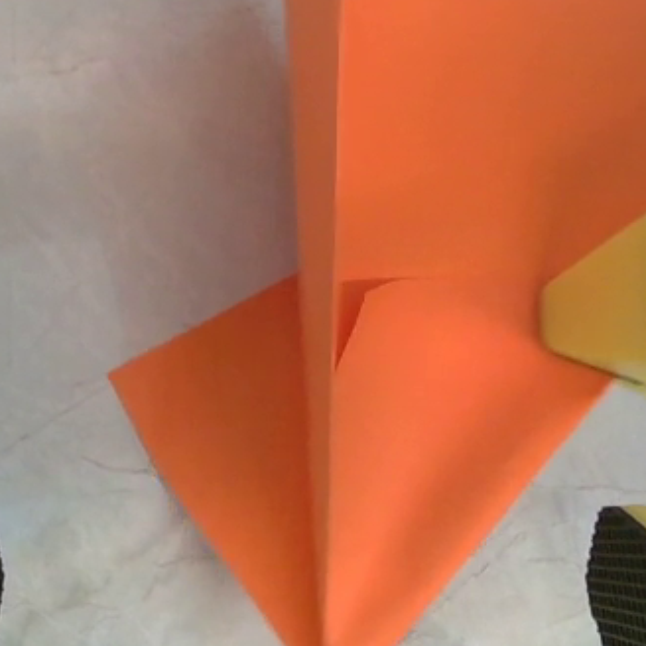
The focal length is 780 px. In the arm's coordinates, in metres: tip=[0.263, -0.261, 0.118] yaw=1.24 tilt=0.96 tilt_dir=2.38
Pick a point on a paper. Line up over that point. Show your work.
Paper: at (455, 156)
Spot straight below the gripper: (57, 557)
Offset right in the picture ≈ 0.064 m
Offset up in the picture ≈ 0.087 m
Picture right, in the arm's axes = (cos(yaw), sin(yaw)) = (cos(1.24), sin(1.24)) = (0.325, 0.946)
Picture up, in the arm's axes = (-sin(yaw), cos(yaw)) = (-0.946, 0.325)
Move = offset right · picture right + offset up · picture up = 0.064 · (0.325, 0.946) + 0.087 · (-0.946, 0.325) = (-0.062, 0.089) m
Target = tip + move = (0.263, -0.261) + (-0.062, 0.089) = (0.201, -0.172) m
Length of the move = √((-0.062)² + 0.089²) = 0.108 m
Lined up before moving (within 0.02 m)? 0.108 ≥ 0.02, so no
